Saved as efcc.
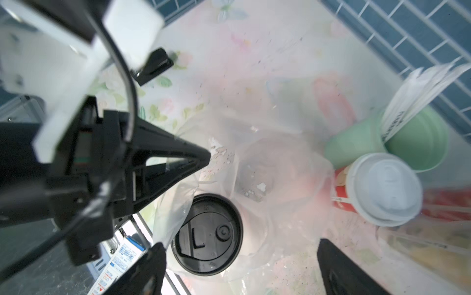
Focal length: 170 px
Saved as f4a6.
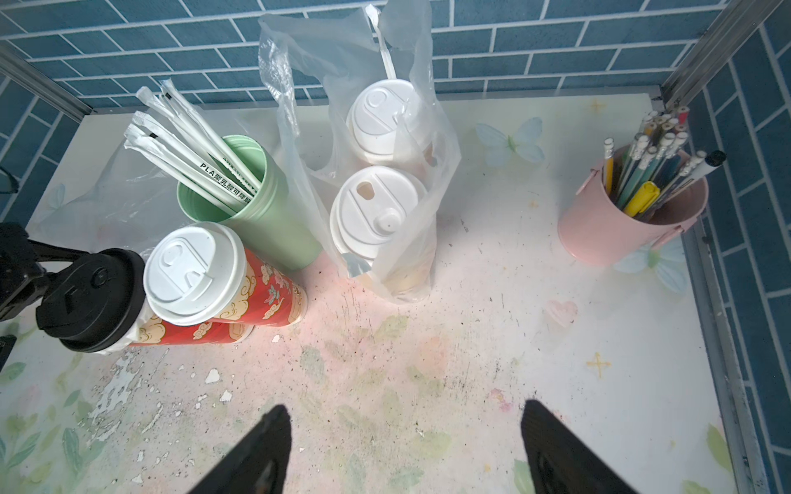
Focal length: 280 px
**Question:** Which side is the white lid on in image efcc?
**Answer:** right

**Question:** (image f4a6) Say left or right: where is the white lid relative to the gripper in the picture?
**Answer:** left

